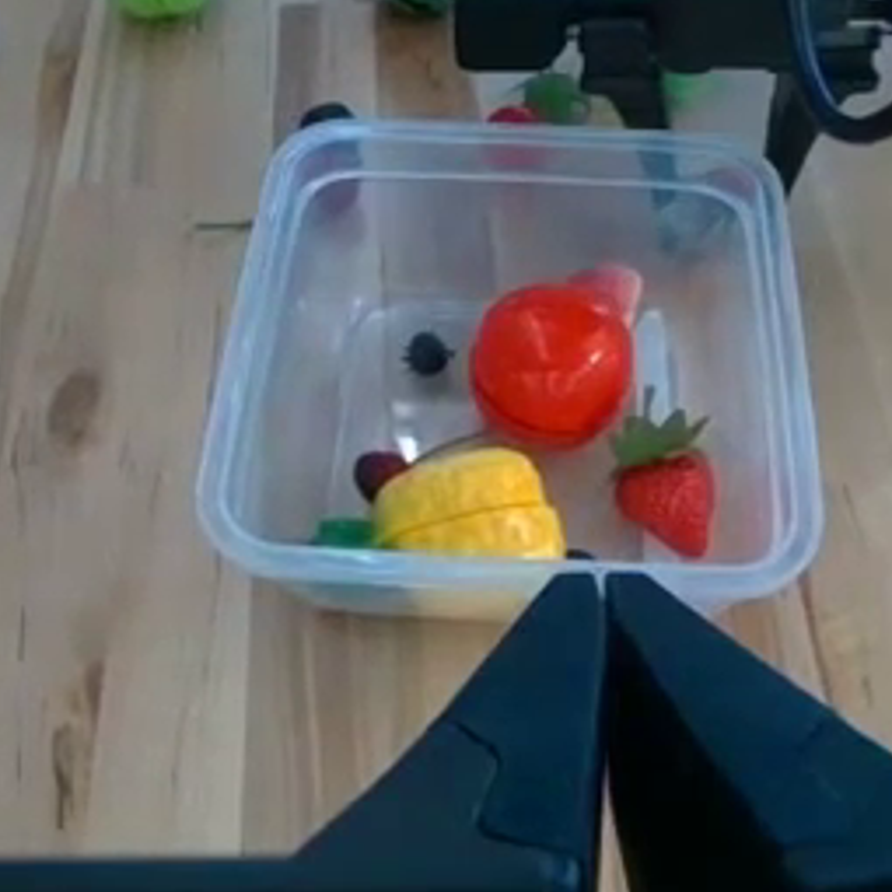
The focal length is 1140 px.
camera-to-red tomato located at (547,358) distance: 0.367m
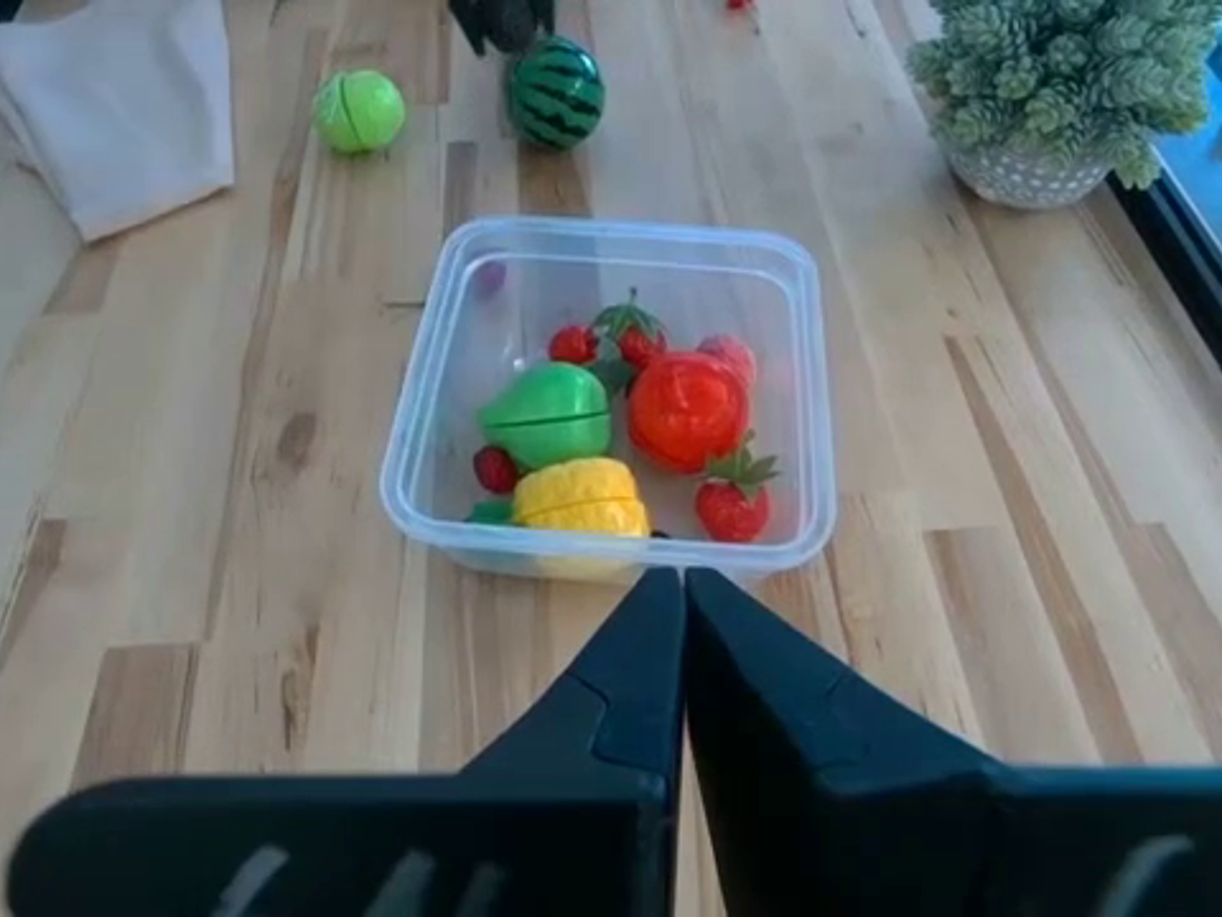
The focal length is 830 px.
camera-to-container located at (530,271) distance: 0.397m
